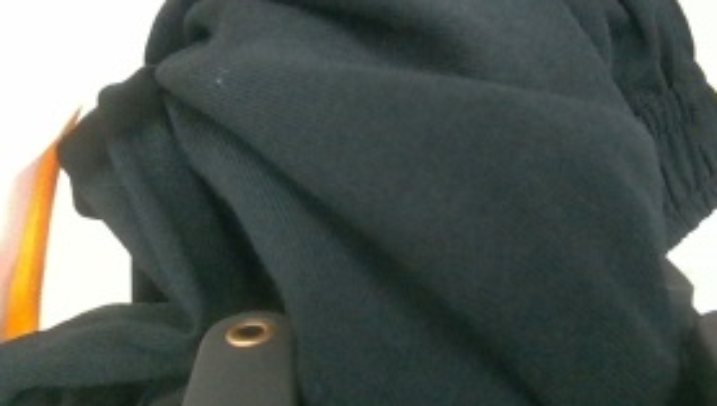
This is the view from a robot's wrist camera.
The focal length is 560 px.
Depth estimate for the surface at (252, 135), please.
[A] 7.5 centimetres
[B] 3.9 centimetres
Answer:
[A]
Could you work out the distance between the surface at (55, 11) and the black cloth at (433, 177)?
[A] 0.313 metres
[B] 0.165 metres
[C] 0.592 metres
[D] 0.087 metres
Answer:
[B]
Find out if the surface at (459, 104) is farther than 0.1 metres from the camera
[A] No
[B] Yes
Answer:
[A]
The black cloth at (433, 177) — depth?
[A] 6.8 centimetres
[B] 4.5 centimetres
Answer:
[A]
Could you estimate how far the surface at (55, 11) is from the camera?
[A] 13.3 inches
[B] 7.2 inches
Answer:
[B]
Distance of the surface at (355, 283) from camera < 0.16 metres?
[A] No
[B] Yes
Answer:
[B]
